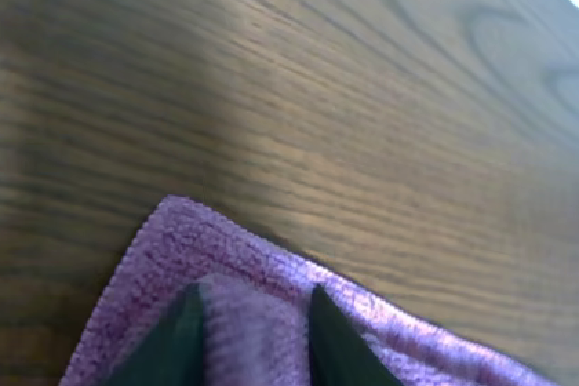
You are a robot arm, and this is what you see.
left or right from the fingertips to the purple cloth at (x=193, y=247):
Left
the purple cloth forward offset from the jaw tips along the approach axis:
37 millimeters
